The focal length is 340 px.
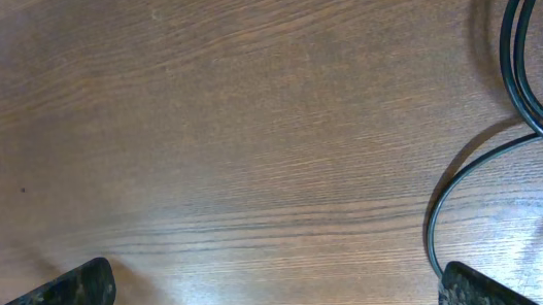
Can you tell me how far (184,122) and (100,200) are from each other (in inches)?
5.47

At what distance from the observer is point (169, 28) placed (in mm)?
293

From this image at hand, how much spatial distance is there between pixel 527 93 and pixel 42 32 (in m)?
0.419

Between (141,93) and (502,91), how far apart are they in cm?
29.5

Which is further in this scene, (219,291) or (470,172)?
(219,291)

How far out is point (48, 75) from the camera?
1.124 feet

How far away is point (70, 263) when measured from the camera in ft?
1.283

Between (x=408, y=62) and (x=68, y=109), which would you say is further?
(x=68, y=109)

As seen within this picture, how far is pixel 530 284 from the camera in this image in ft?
0.820

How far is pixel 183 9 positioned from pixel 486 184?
0.279 meters

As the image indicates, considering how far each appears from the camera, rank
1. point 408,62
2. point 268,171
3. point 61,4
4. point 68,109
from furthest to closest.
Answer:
point 68,109
point 61,4
point 268,171
point 408,62

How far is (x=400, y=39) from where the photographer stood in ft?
0.797

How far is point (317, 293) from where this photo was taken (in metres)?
0.305

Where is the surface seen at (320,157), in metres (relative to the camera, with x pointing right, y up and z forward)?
(0.041, -0.004, 0.277)

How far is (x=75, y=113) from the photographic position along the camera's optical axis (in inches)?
13.48

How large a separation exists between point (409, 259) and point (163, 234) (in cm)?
23.6

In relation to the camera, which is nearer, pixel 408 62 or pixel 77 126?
pixel 408 62

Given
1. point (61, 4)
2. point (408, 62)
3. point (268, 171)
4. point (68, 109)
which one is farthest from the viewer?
point (68, 109)

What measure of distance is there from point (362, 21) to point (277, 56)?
0.069 meters

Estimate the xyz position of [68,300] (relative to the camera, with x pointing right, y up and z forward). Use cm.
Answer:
(-4.7, -3.4, 7.7)

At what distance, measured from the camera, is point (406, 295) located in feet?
0.920

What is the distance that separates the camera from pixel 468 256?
259mm

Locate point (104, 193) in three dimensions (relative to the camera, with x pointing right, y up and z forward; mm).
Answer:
(-176, -43, 354)
